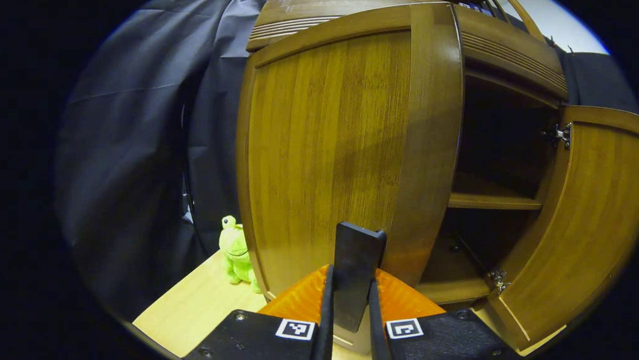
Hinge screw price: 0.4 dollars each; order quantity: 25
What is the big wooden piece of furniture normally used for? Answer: Storing things
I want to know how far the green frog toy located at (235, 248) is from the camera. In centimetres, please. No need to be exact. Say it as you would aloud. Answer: forty-two centimetres
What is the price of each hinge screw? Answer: 0.4 dollars
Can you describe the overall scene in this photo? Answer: A gripper with orange and black fingers holds a dark, flat object in front of a brown wooden cabinet. The cabinet's right-hand door is open, showing a shelved interior. A bright green frog toy sits to the left, with dark fabric hanging behind it.
